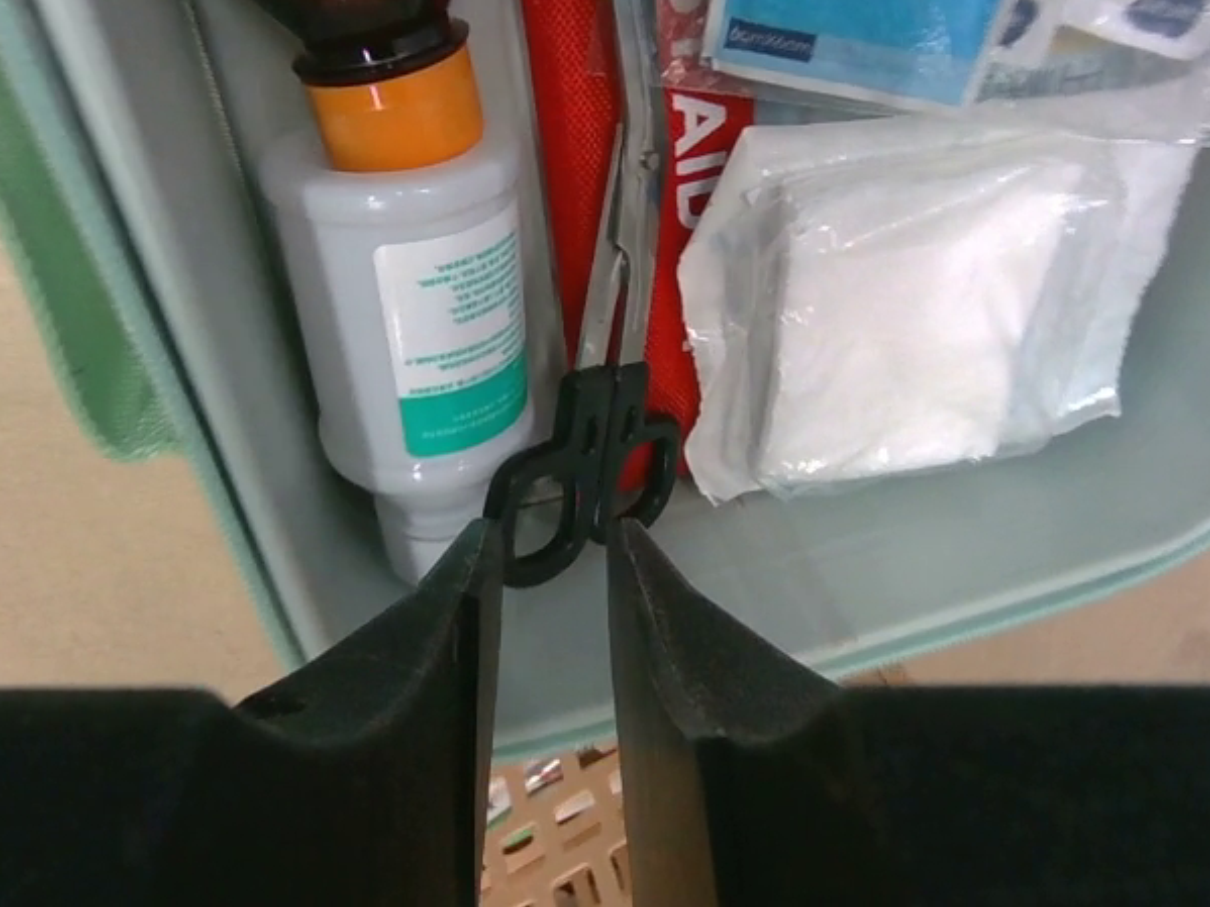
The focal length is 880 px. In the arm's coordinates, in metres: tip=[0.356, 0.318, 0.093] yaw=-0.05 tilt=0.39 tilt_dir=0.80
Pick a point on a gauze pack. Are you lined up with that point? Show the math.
Gauze pack: at (903, 316)
Going straight down, the gripper lands at: (513, 428)
Error right in the picture ~ 0.083 m
Error up in the picture ~ 0.016 m
Picture right, in the arm's axes = (cos(yaw), sin(yaw)) = (cos(-0.05), sin(-0.05)) = (0.999, -0.050)
Picture up, in the arm's axes = (-sin(yaw), cos(yaw)) = (0.050, 0.999)
Move = error right * picture right + error up * picture up = 0.083 * (0.999, -0.050) + 0.016 * (0.050, 0.999) = (0.084, 0.012) m
Goal = tip + move = (0.356, 0.318) + (0.084, 0.012) = (0.440, 0.330) m
Length of the move = sqrt(0.084**2 + 0.012**2) = 0.085 m
Lined up (within 0.02 m)? 0.085 >= 0.02, so no
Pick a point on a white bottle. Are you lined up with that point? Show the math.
White bottle: at (429, 346)
Going straight down, the gripper lands at: (513, 428)
Error right in the picture ~ -0.015 m
Error up in the picture ~ 0.023 m
Picture right, in the arm's axes = (cos(yaw), sin(yaw)) = (cos(-0.05), sin(-0.05)) = (0.999, -0.050)
Picture up, in the arm's axes = (-sin(yaw), cos(yaw)) = (0.050, 0.999)
Move = error right * picture right + error up * picture up = -0.015 * (0.999, -0.050) + 0.023 * (0.050, 0.999) = (-0.014, 0.024) m
Goal = tip + move = (0.356, 0.318) + (-0.014, 0.024) = (0.342, 0.342) m
Length of the move = sqrt((-0.014)**2 + 0.024**2) = 0.028 m
Lined up (within 0.02 m)? 0.028 >= 0.02, so no
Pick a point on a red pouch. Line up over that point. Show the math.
Red pouch: at (560, 144)
Going straight down, the gripper lands at: (513, 428)
Error right in the picture ~ 0.017 m
Error up in the picture ~ 0.048 m
Picture right, in the arm's axes = (cos(yaw), sin(yaw)) = (cos(-0.05), sin(-0.05)) = (0.999, -0.050)
Picture up, in the arm's axes = (-sin(yaw), cos(yaw)) = (0.050, 0.999)
Move = error right * picture right + error up * picture up = 0.017 * (0.999, -0.050) + 0.048 * (0.050, 0.999) = (0.019, 0.047) m
Goal = tip + move = (0.356, 0.318) + (0.019, 0.047) = (0.375, 0.365) m
Length of the move = sqrt(0.019**2 + 0.047**2) = 0.051 m
Lined up before moving (within 0.02 m)? 0.051 >= 0.02, so no
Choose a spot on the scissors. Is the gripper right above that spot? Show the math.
Scissors: at (590, 457)
Going straight down, the gripper lands at: (513, 428)
Error right in the picture ~ 0.019 m
Error up in the picture ~ -0.014 m
Picture right, in the arm's axes = (cos(yaw), sin(yaw)) = (cos(-0.05), sin(-0.05)) = (0.999, -0.050)
Picture up, in the arm's axes = (-sin(yaw), cos(yaw)) = (0.050, 0.999)
Move = error right * picture right + error up * picture up = 0.019 * (0.999, -0.050) + (-0.014) * (0.050, 0.999) = (0.018, -0.015) m
Goal = tip + move = (0.356, 0.318) + (0.018, -0.015) = (0.374, 0.303) m
Length of the move = sqrt(0.018**2 + (-0.015)**2) = 0.023 m
Lined up (within 0.02 m)? 0.023 >= 0.02, so no
